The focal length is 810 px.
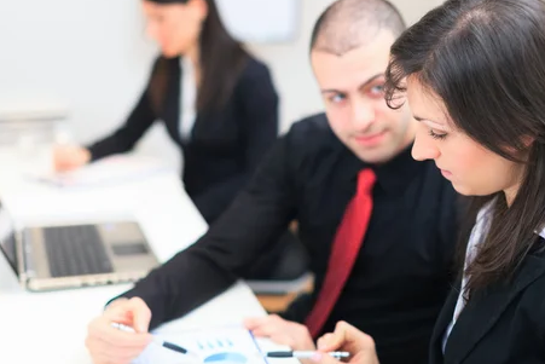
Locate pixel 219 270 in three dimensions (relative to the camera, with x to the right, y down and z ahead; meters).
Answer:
(-0.10, 0.17, 1.56)

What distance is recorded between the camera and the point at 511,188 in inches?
42.4

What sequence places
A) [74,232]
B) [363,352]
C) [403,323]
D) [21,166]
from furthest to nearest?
[21,166] > [74,232] > [403,323] > [363,352]

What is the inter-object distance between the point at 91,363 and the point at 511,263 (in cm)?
66

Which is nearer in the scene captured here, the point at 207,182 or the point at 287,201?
the point at 287,201

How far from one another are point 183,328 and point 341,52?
0.56m

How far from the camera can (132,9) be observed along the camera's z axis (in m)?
3.85

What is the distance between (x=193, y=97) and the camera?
8.92 feet

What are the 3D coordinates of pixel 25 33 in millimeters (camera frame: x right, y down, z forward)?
(-1128, -680, 3771)

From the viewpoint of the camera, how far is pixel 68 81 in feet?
12.7

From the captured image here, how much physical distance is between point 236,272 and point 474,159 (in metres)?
0.70

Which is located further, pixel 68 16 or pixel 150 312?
pixel 68 16

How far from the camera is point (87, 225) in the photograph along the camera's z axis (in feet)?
6.40

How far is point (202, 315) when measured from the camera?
1.46 m

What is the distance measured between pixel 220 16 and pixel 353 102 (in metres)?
1.36

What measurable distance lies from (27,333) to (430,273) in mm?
734

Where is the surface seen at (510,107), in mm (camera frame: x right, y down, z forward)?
(279, -88, 941)

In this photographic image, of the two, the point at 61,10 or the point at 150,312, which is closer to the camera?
the point at 150,312

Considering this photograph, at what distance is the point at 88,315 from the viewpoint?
4.76 feet

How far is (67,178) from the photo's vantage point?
7.73 ft

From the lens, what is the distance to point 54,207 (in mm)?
2111

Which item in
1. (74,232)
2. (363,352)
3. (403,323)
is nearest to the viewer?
(363,352)

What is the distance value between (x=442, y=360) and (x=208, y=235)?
59 cm
